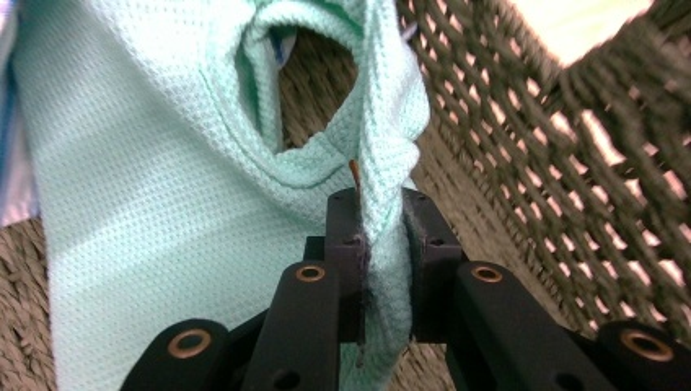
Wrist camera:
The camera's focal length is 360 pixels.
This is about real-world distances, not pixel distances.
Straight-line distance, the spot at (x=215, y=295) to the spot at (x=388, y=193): 8.0cm.
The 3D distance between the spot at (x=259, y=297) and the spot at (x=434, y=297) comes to 7.8cm.
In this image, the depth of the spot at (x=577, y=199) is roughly 12.2cm.
